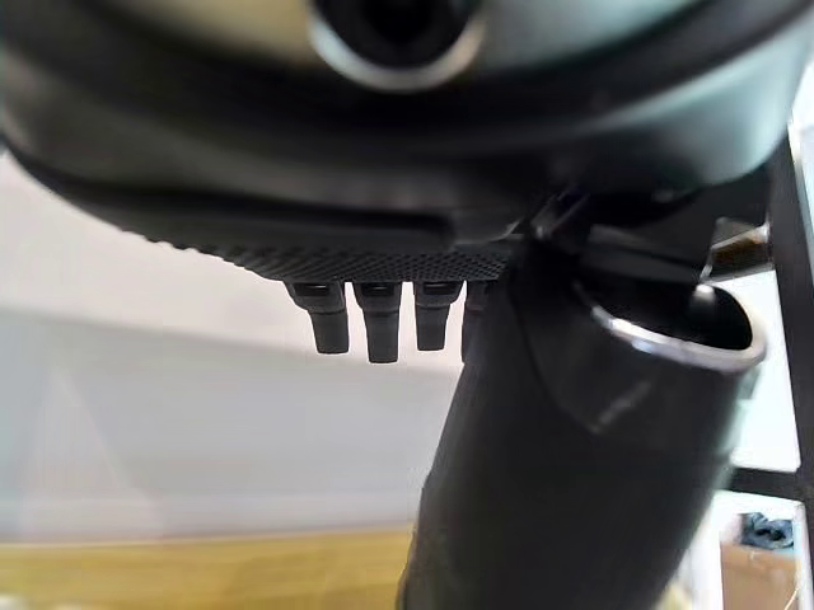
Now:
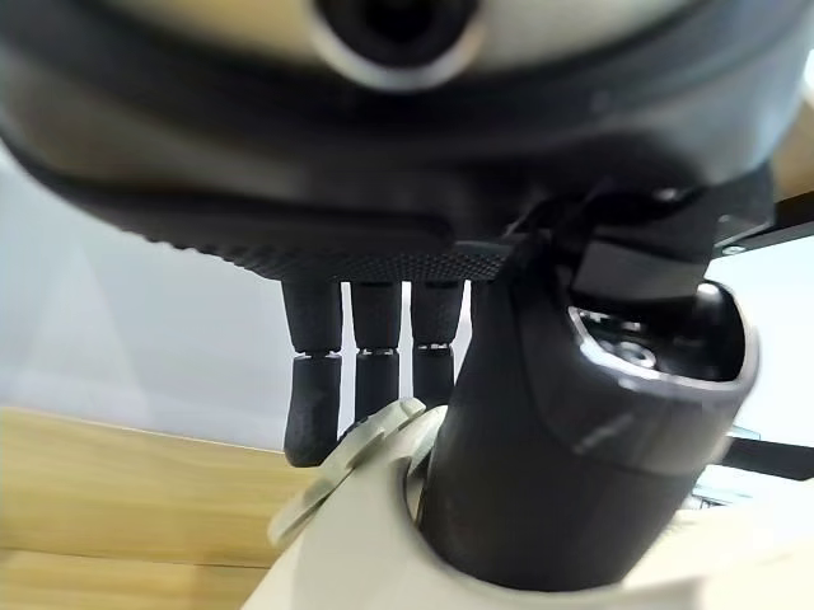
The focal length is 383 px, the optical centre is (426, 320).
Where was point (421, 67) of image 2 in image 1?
on the gripper
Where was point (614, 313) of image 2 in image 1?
on the gripper
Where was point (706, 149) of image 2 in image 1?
on the gripper
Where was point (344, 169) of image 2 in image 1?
on the gripper
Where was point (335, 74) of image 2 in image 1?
on the gripper
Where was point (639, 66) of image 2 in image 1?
on the gripper
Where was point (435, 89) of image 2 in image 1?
on the gripper
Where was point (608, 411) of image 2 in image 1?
on the gripper
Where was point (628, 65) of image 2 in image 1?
on the gripper
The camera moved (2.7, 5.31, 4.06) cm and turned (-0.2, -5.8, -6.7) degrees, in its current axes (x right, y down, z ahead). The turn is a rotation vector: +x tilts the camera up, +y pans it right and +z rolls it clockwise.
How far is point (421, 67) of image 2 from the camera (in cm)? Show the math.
Match in image 1: it moves with the camera, so can't triangulate
Depth ≈ 4.5 cm
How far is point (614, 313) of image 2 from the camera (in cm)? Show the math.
Match in image 1: it moves with the camera, so can't triangulate
Depth ≈ 6.3 cm
